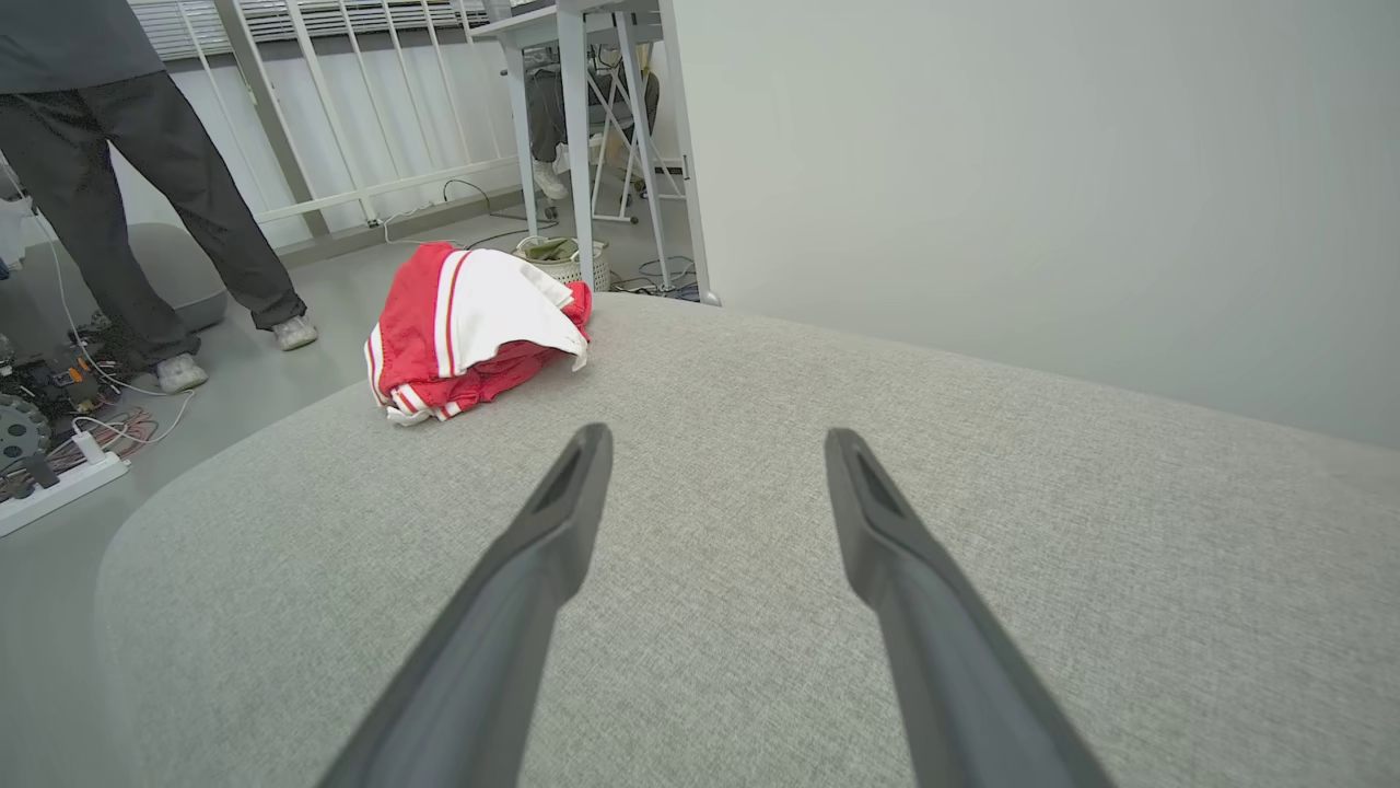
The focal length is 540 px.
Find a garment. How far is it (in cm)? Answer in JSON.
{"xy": [483, 319], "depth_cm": 38.0}
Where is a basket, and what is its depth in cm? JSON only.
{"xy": [537, 242], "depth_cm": 166.3}
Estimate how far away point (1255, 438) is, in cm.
27.6
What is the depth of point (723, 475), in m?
0.293
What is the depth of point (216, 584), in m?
0.296
